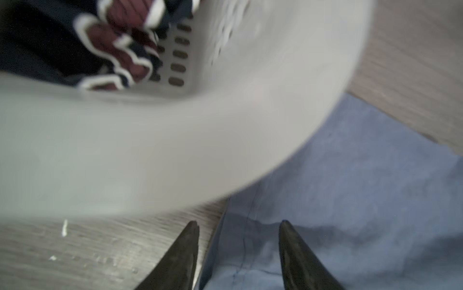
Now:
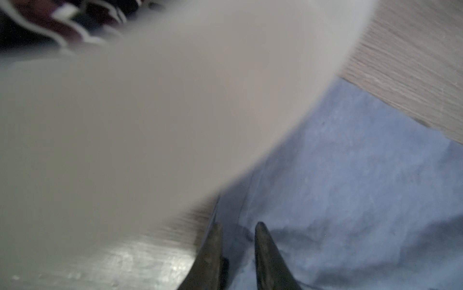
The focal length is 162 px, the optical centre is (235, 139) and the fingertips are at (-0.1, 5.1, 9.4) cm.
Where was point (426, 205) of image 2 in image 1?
[433, 220]
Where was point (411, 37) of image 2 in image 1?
[419, 55]
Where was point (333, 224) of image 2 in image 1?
[338, 231]
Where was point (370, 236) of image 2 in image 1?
[374, 245]
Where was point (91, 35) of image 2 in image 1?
[138, 57]
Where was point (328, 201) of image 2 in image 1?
[333, 208]
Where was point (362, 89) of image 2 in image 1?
[369, 103]
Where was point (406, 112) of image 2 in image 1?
[413, 127]
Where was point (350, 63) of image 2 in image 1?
[358, 78]
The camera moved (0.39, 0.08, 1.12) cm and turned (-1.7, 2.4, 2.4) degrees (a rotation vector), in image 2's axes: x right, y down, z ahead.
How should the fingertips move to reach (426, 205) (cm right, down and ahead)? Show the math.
Match in image 1: (433, 220)
Lens distortion: small
Corrected for the turn = (433, 220) rotated by (1.7, -2.4, -2.4) degrees = (417, 203)
Disparity in x = 417 - 426 = -9 px, too small to triangulate
Depth ≈ 14.8 cm
Right of the camera ≈ 17.5 cm
Down from the camera ≈ 5.7 cm
From the fingertips = (right, down, depth) - fingertips = (17.5, 5.7, 14.8) - (-0.1, 5.1, 9.4) = (17.6, 0.6, 5.4) cm
Would closing now pinch that exact spot? no
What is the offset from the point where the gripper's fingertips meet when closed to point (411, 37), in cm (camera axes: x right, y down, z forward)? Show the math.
Match in image 1: (419, 55)
Lens distortion: small
Corrected for the turn = (419, 55) rotated by (1.7, -2.4, -2.4) degrees = (403, 45)
Disparity in x = 403 - 411 = -8 px, too small to triangulate
Depth ≈ 16.2 cm
Right of the camera ≈ 17.6 cm
Down from the camera ≈ -9.6 cm
From the fingertips = (right, down, depth) - fingertips = (17.6, -9.6, 16.2) - (-0.1, 5.1, 9.4) = (17.7, -14.7, 6.8) cm
Would closing now pinch that exact spot? no
